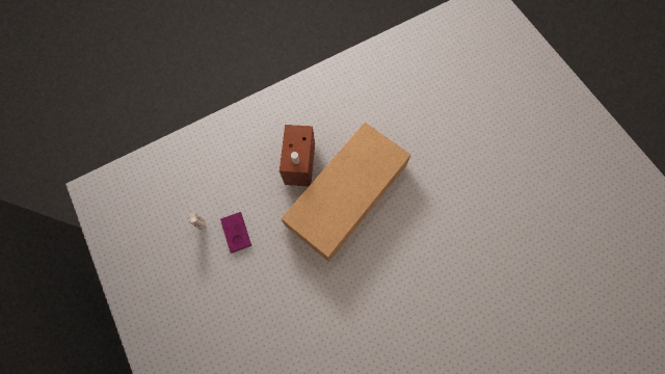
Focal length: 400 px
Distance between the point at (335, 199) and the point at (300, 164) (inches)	3 in
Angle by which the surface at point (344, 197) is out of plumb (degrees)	90°
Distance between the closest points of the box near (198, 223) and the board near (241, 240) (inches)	1 in
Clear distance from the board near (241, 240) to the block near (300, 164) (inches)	4 in
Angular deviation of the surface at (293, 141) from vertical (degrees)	87°
